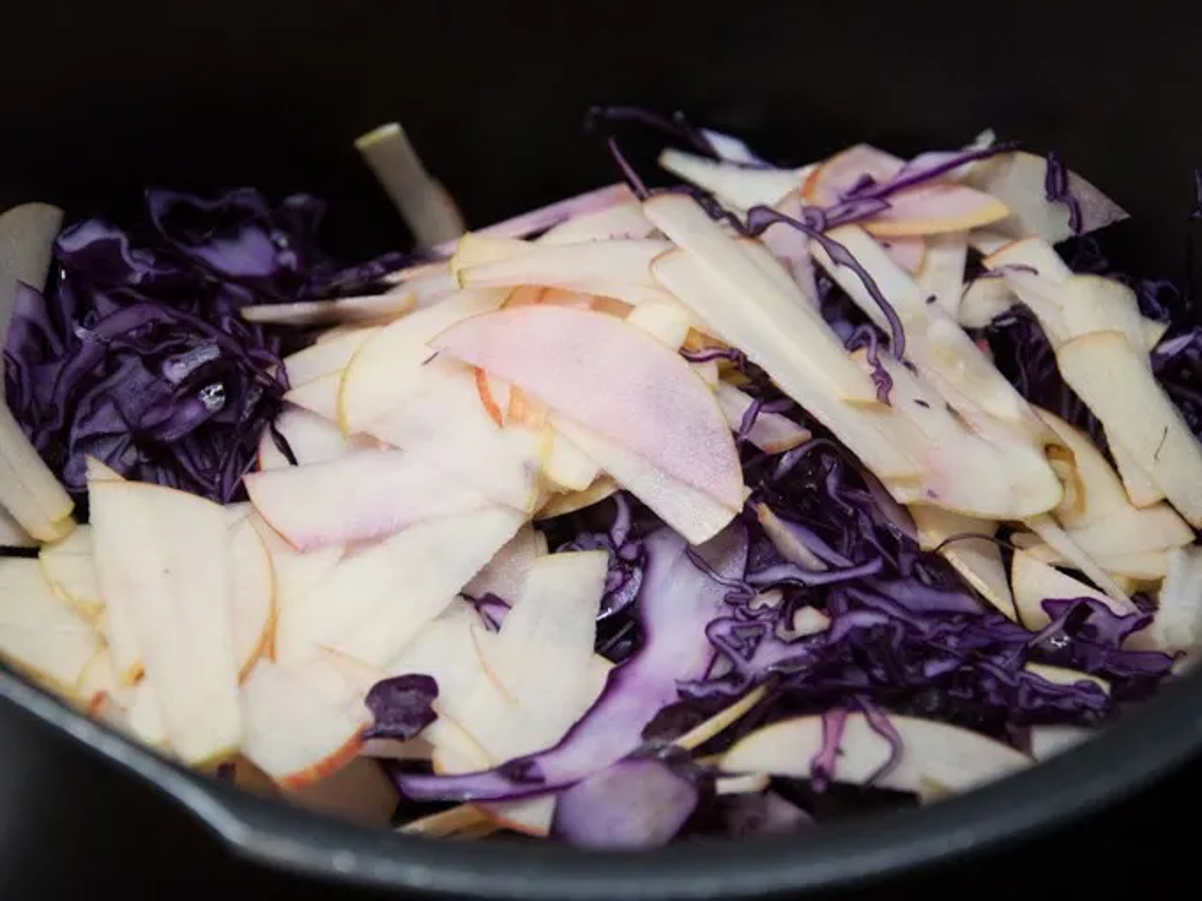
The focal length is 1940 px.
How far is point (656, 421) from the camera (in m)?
0.359
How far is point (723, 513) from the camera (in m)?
0.354
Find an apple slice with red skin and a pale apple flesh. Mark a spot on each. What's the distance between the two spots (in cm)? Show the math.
Apple slice with red skin: pixel (610, 387), depth ≈ 36.3 cm
Pale apple flesh: pixel (870, 753), depth ≈ 32.2 cm
Difference across the image ≈ 7.5 cm
Depth difference = 36.3 - 32.2 = 4.1 cm
Straight-line distance = sqrt(difference across the image^2 + depth difference^2) = sqrt(7.5^2 + 4.1^2) = 8.5 cm
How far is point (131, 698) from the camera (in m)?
0.337
